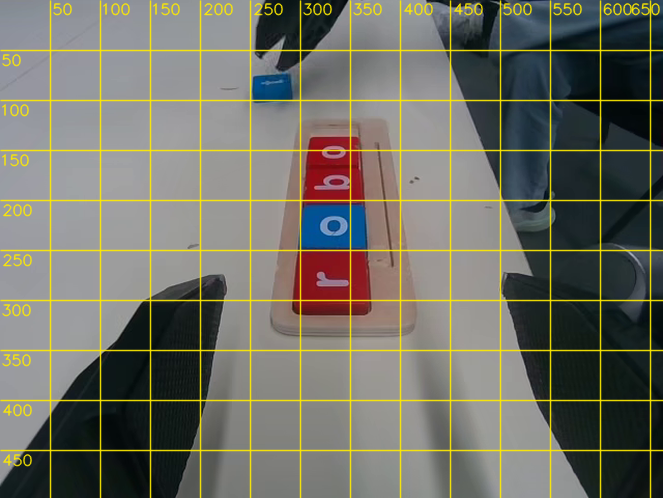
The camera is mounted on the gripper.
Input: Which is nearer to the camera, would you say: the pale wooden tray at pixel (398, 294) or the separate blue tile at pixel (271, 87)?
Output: the pale wooden tray
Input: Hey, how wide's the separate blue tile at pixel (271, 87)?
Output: approximately 32 mm
